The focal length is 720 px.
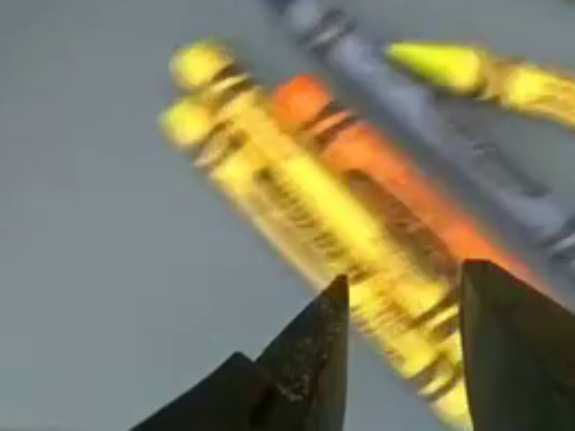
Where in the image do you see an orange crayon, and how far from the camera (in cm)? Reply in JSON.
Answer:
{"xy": [379, 175], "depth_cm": 13.7}

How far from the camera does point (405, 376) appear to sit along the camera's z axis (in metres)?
0.141

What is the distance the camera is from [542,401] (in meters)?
0.074

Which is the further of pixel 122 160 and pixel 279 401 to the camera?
pixel 122 160

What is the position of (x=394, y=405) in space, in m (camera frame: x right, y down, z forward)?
(0.021, 0.037, 0.142)

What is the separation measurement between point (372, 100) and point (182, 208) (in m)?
0.044

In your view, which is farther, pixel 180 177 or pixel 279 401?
pixel 180 177

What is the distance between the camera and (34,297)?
14.8 cm

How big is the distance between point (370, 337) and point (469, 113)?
4.8 centimetres

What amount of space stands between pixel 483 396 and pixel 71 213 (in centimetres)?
9.1

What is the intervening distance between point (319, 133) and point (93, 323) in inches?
2.33

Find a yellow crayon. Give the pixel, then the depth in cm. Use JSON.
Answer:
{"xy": [315, 228], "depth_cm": 13.8}

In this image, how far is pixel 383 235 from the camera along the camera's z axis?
137 millimetres

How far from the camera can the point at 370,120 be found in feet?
0.464

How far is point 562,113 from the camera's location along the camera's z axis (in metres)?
0.134

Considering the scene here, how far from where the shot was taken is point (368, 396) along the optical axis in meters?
0.142

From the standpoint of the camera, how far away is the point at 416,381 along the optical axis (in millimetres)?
137

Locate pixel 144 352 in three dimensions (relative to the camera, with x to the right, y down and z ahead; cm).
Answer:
(-2.8, 2.7, 14.6)
